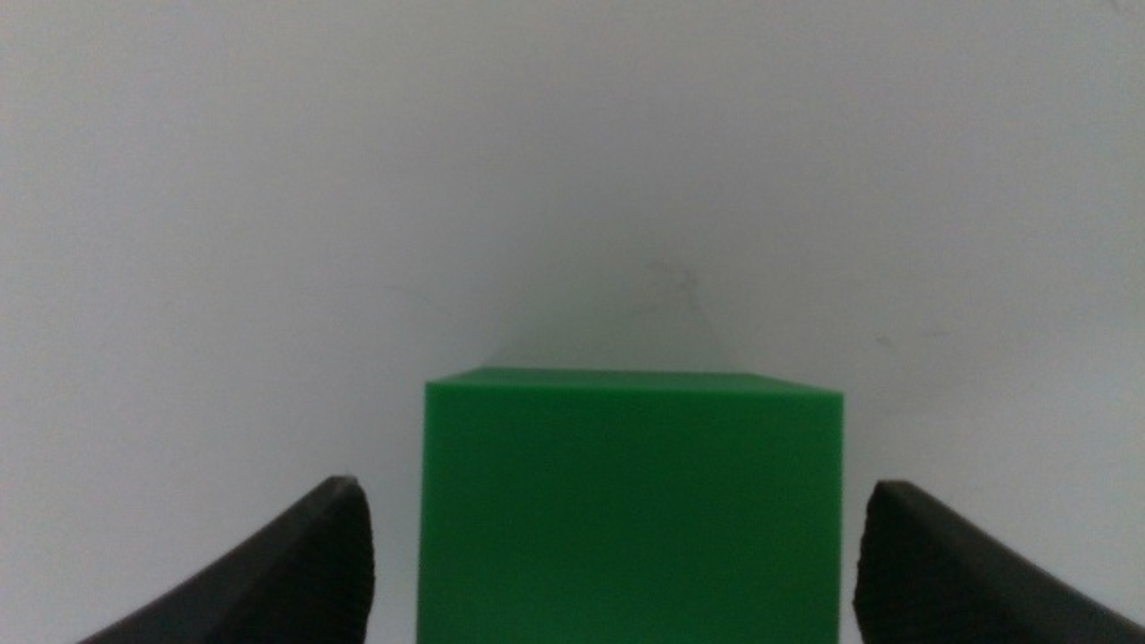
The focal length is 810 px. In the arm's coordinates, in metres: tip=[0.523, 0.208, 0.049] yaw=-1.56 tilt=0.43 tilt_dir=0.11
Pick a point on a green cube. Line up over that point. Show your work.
Green cube: at (634, 491)
Going straight down, the gripper lands at: (617, 536)
Gap right in the picture ≈ 0.001 m
Gap up in the picture ≈ 0.009 m
Picture right, in the arm's axes = (cos(yaw), sin(yaw)) = (cos(-1.56), sin(-1.56)) = (0.011, -1.000)
Picture up, in the arm's axes = (-sin(yaw), cos(yaw)) = (1.000, 0.011)
Move = gap right × picture right + gap up × picture up = 0.001 × (0.011, -1.000) + 0.009 × (1.000, 0.011) = (0.009, -0.001) m
New position = tip + move = (0.523, 0.208) + (0.009, -0.001) = (0.532, 0.207) m
Distance to move = √(0.009² + (-0.001)²) = 0.009 m
Lined up before moving (within 0.02 m)? 0.009 < 0.02, so yes
